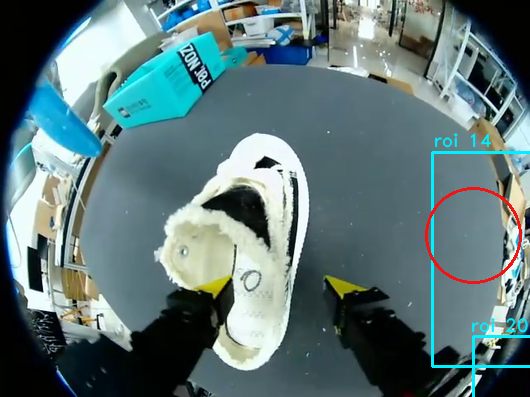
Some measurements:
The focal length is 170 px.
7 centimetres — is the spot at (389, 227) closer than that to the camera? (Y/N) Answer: N.
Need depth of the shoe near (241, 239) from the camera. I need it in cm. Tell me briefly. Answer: Approximately 8 centimetres.
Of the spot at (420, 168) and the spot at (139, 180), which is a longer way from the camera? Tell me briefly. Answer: Farther: the spot at (139, 180)
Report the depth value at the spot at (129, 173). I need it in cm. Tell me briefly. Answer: I'd say 29 centimetres.
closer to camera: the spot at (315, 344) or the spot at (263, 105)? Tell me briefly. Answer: Looks like the spot at (315, 344).
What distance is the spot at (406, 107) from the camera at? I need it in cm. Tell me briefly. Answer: 24 centimetres from the camera.
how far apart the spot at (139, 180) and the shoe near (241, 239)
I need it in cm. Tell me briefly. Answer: roughly 34 centimetres
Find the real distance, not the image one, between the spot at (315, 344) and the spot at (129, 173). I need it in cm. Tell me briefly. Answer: About 48 centimetres, straight-line.
